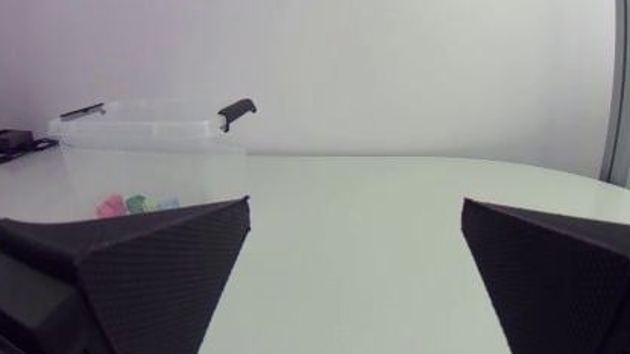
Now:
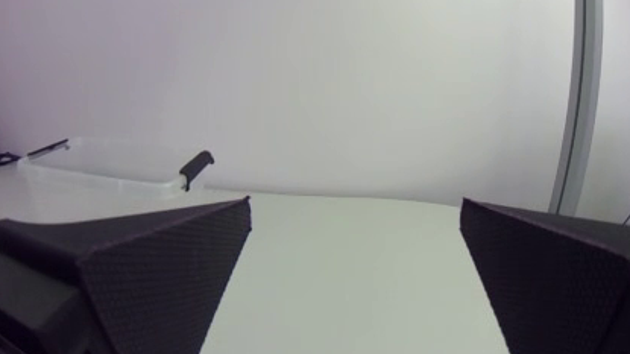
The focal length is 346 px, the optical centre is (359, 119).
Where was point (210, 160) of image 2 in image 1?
[251, 108]
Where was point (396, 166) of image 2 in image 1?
[445, 123]
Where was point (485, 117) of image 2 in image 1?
[531, 70]
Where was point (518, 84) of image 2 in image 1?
[562, 36]
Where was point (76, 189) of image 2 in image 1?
[109, 139]
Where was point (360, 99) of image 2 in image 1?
[404, 54]
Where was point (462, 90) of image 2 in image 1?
[507, 42]
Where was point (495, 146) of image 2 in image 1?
[544, 100]
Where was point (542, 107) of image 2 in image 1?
[588, 59]
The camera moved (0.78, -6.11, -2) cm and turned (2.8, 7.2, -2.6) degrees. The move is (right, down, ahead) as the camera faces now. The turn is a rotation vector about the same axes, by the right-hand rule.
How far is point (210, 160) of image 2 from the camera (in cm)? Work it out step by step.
In image 1: (251, 108)
Lens distortion: too large to triangulate
Depth ≈ 45.3 cm
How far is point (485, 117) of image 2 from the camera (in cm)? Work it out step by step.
In image 1: (531, 70)
Lens distortion: too large to triangulate
Depth ≈ 85.4 cm
